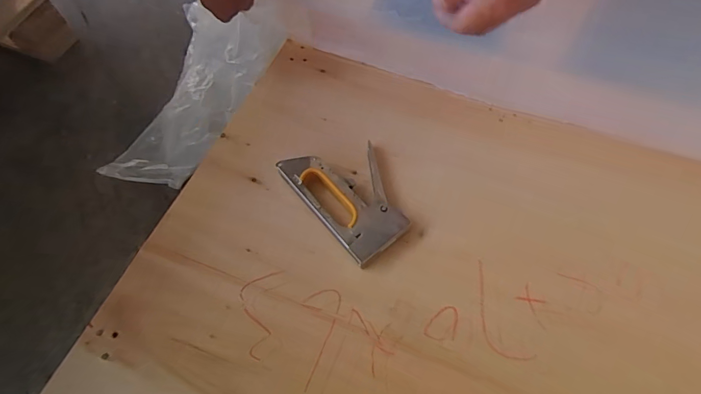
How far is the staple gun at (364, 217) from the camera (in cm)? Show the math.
Edge pixels: (279, 160), (368, 261)
Physical span ≈ 16.9 cm
Apparent span = √((368 - 279)² + (261 - 160)²) = 135 px
Focal length ≈ 400 px
Distance from the camera = focal length × physical span / apparent span = 400 × 16.9 / 135 = 50.1 cm
